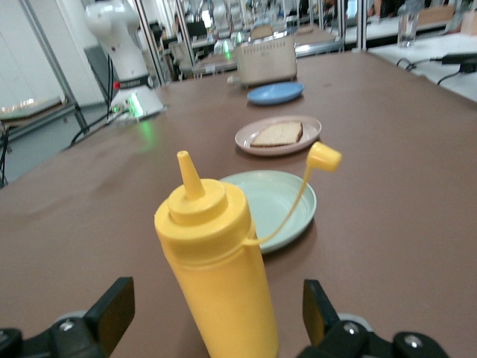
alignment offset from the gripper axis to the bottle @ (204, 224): left by 1.0 centimetres; up by 3.4 centimetres
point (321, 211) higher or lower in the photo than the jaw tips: higher
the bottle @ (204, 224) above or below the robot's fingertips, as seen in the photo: above
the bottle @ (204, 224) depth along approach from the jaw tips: 0.6 centimetres
